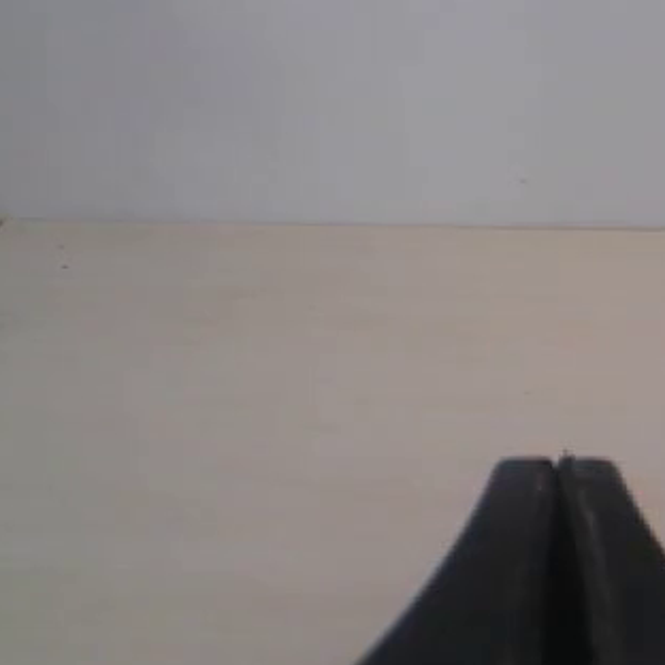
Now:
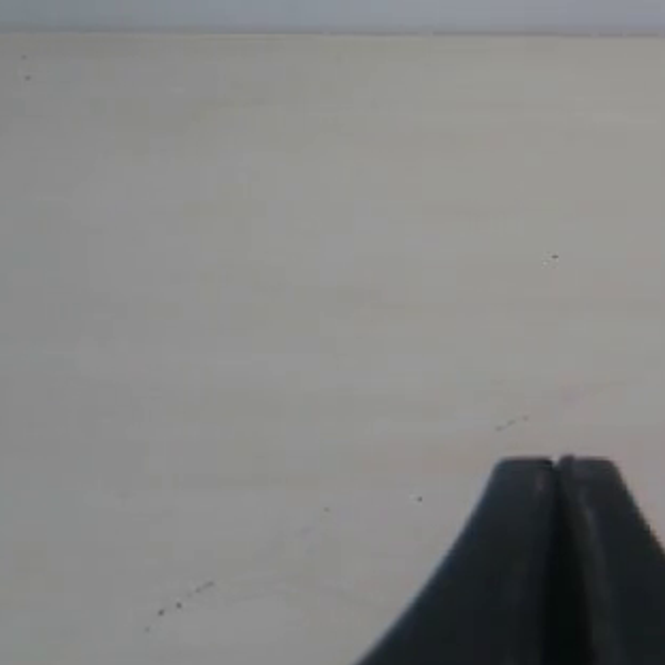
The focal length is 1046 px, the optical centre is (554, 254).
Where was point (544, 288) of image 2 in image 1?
hidden
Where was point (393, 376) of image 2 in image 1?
[409, 577]
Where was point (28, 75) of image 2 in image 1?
[70, 264]
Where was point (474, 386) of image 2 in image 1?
hidden
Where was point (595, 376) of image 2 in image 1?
hidden
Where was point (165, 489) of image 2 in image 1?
out of view
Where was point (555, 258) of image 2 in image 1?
hidden
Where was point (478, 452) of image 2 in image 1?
hidden
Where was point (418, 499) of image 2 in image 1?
out of view
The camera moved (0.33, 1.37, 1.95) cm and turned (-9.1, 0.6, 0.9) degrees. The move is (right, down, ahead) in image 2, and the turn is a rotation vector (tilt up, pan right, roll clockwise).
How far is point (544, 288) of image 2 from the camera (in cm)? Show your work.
Same point in image 1: hidden, so can't triangulate
Depth by eye: about 45.1 cm
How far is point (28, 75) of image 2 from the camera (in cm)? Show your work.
Same point in image 1: (70, 264)
Lens distortion: too large to triangulate
Depth by eye: about 62.5 cm
